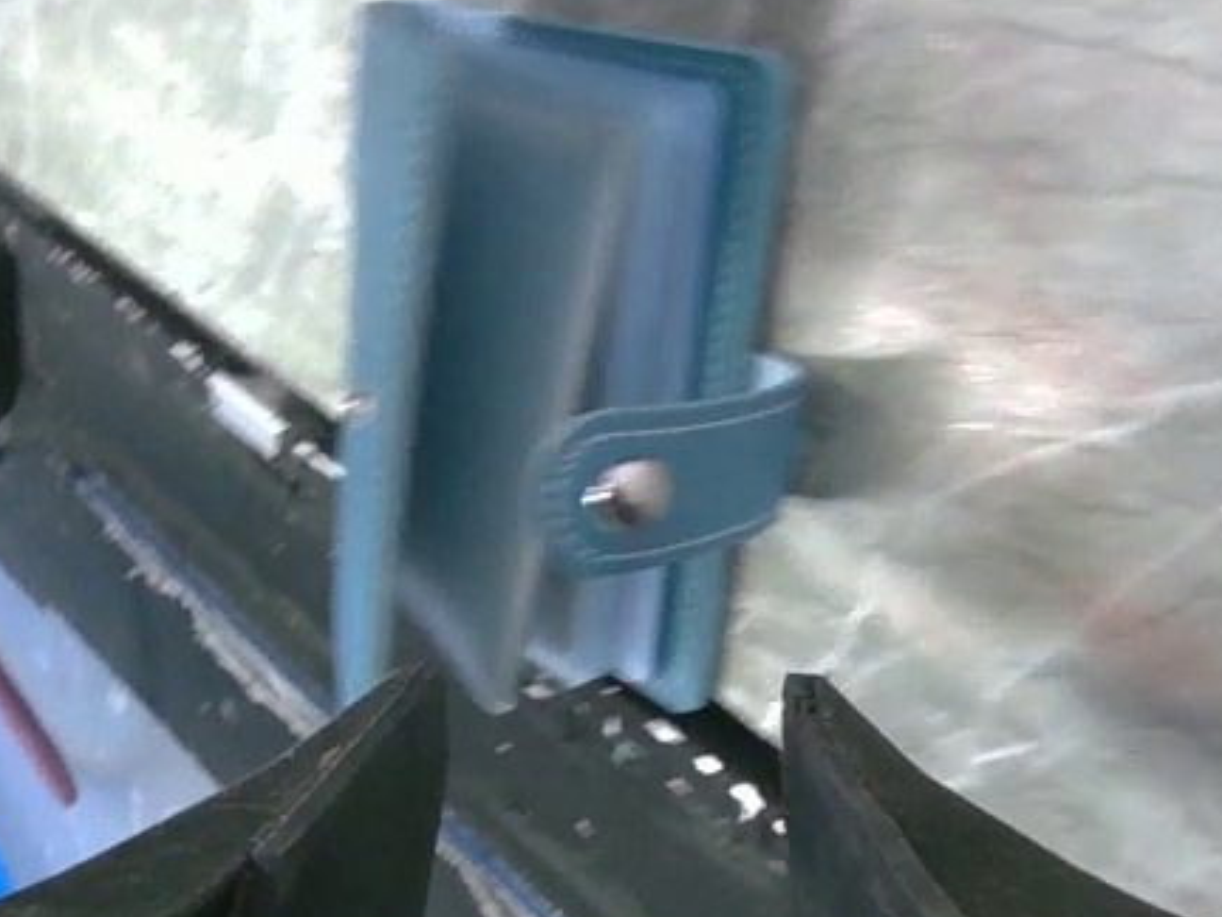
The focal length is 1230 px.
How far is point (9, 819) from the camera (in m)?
0.478
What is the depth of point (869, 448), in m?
0.174
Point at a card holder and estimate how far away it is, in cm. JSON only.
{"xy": [567, 437], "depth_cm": 14.7}
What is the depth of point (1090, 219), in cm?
14.5
